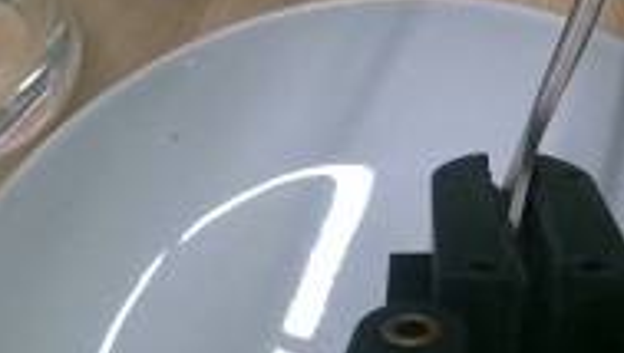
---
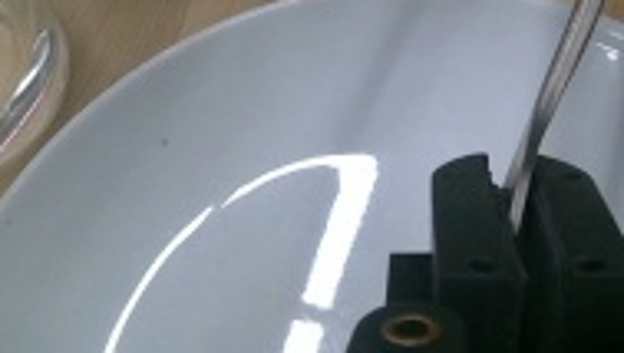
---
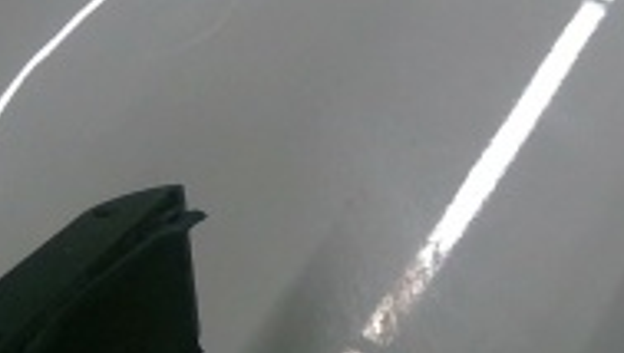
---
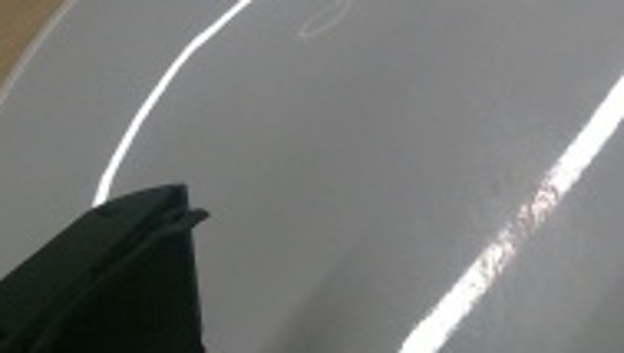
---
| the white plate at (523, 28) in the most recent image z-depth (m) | 0.147 |
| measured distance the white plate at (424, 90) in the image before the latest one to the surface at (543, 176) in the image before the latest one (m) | 0.029 |
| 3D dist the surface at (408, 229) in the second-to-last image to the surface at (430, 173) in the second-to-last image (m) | 0.012 |
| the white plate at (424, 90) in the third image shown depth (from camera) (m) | 0.140 |
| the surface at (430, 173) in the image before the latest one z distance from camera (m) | 0.133 |
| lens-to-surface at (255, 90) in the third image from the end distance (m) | 0.174 |
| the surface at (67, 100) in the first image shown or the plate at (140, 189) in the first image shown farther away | surface at (67, 100) in the first image shown |
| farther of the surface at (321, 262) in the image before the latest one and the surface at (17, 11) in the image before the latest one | surface at (17, 11) in the image before the latest one |
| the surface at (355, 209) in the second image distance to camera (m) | 0.172 |
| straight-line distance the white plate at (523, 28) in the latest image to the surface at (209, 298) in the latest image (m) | 0.083 |
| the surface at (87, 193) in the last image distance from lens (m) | 0.142 |
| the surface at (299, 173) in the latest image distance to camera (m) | 0.142 |
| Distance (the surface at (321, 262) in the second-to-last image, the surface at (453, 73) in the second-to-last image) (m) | 0.045 |
